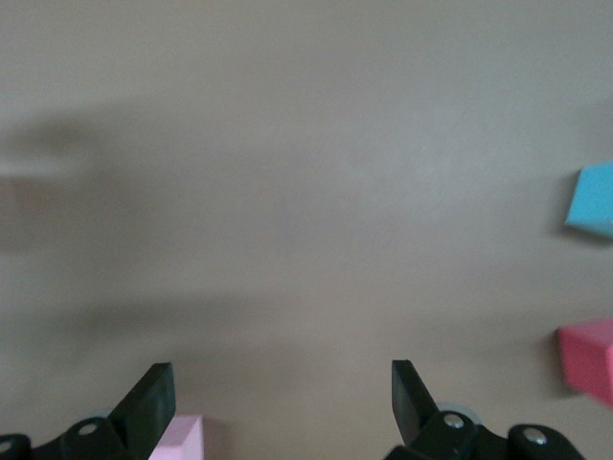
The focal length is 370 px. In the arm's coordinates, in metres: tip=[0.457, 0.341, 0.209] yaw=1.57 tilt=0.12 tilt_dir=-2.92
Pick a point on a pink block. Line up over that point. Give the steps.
Pink block: pixel (586, 342)
Where the gripper would land: (302, 291)
Offset right in the picture: about 0.263 m
Offset up in the picture: about -0.045 m
Picture right, in the arm's axes = (cos(yaw), sin(yaw)) = (cos(1.57), sin(1.57)) = (0.001, 1.000)
Picture up, in the arm's axes = (-sin(yaw), cos(yaw)) = (-1.000, 0.001)
Move = offset right * picture right + offset up * picture up = 0.263 * (0.001, 1.000) + (-0.045) * (-1.000, 0.001) = (0.045, 0.263) m
New position = tip + move = (0.457, 0.341) + (0.045, 0.263) = (0.502, 0.604) m
Length of the move = sqrt(0.045^2 + 0.263^2) = 0.267 m
Already lined up (within 0.02 m)? 0.267 >= 0.02, so no
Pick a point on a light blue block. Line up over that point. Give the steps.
Light blue block: pixel (590, 213)
Where the gripper would land: (302, 291)
Offset right in the picture: about 0.276 m
Offset up in the picture: about 0.075 m
Picture right, in the arm's axes = (cos(yaw), sin(yaw)) = (cos(1.57), sin(1.57)) = (0.001, 1.000)
Picture up, in the arm's axes = (-sin(yaw), cos(yaw)) = (-1.000, 0.001)
Move = offset right * picture right + offset up * picture up = 0.276 * (0.001, 1.000) + 0.075 * (-1.000, 0.001) = (-0.075, 0.276) m
New position = tip + move = (0.457, 0.341) + (-0.075, 0.276) = (0.382, 0.617) m
Length of the move = sqrt((-0.075)^2 + 0.276^2) = 0.286 m
Already lined up (within 0.02 m)? 0.286 >= 0.02, so no
